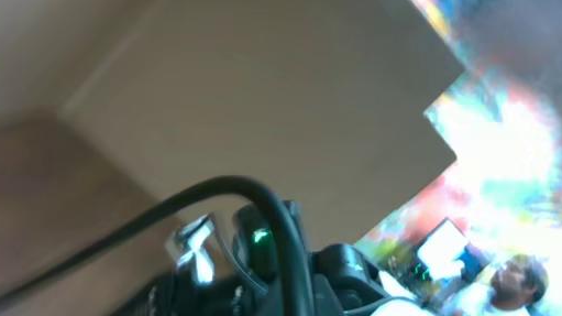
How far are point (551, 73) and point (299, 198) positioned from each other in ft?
6.701

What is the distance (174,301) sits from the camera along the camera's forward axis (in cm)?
35.8

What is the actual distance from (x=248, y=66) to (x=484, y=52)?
6.115 ft

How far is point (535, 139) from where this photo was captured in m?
2.163

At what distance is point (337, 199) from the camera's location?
0.941m

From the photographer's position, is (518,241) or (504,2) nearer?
(504,2)

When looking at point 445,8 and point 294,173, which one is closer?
point 294,173

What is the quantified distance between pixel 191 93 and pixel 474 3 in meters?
1.931

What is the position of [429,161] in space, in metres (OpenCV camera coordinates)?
(0.384, 0.008, 0.897)

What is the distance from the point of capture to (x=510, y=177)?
224.4 cm

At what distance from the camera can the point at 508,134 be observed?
86.18 inches

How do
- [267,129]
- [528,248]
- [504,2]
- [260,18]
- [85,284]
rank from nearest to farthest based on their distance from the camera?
[85,284]
[260,18]
[267,129]
[504,2]
[528,248]

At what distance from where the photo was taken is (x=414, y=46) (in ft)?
2.650

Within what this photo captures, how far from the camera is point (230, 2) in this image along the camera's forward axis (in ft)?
2.628

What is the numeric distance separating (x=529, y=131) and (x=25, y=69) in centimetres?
252.9

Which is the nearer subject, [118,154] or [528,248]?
[118,154]

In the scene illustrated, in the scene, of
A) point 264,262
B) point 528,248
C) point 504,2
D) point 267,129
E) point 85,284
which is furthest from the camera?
point 528,248

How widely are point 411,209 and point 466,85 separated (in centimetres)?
88.9

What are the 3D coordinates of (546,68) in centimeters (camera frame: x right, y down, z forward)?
(161.2, -54.3, 205.3)

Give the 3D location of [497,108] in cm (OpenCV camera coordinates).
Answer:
(137.3, -31.4, 216.4)

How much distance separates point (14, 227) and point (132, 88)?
389 millimetres

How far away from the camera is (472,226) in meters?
2.358

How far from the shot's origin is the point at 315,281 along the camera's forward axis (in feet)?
0.275
